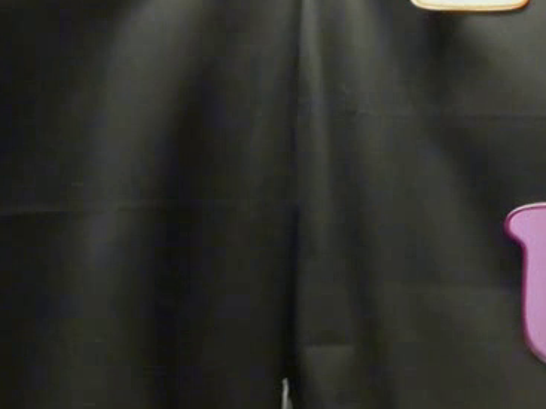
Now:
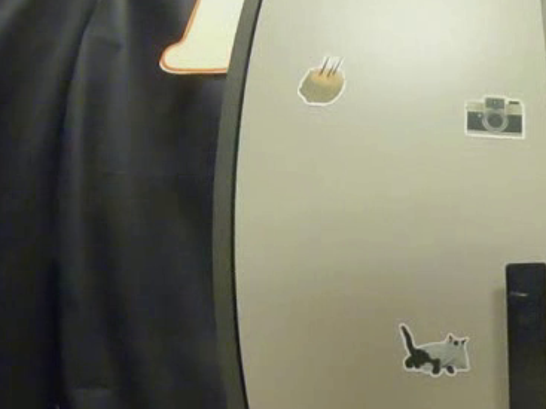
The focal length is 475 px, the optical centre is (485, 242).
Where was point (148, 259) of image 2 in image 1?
[405, 204]
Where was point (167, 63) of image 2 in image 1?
out of view
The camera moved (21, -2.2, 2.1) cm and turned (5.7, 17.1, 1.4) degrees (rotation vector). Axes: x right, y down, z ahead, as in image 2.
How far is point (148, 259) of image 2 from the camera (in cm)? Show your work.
Same point in image 1: (405, 204)
Lens distortion: too large to triangulate
Estimated depth ≈ 61.6 cm
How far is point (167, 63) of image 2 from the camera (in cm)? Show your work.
Same point in image 1: out of view, so can't triangulate
Estimated depth ≈ 59.5 cm
